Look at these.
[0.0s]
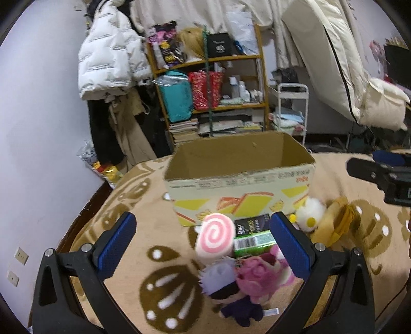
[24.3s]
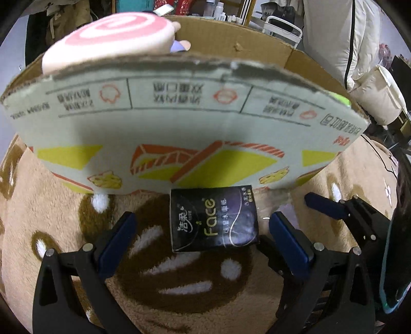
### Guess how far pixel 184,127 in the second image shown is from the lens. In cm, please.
About 6.2 cm.

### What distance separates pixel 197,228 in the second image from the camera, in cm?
About 10.4 cm.

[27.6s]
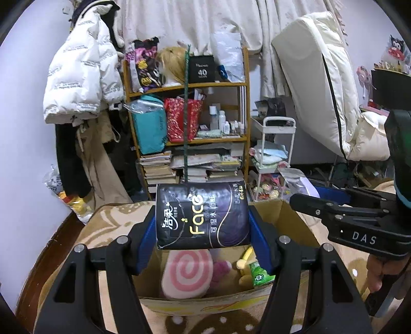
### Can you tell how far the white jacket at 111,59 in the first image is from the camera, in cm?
About 54.3 cm.

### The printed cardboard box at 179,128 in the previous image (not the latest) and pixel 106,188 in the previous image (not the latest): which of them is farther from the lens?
Pixel 106,188 in the previous image (not the latest).

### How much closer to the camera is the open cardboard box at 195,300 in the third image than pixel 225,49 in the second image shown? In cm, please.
2.7 cm.

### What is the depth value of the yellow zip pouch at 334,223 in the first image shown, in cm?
About 16.8 cm.

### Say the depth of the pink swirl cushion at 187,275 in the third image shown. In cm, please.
About 14.0 cm.

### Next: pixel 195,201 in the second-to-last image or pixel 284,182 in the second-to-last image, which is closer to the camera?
Pixel 195,201 in the second-to-last image.

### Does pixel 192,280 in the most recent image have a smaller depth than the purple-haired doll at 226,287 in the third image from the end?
Yep.

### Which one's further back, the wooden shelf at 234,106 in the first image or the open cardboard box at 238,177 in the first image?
The wooden shelf.

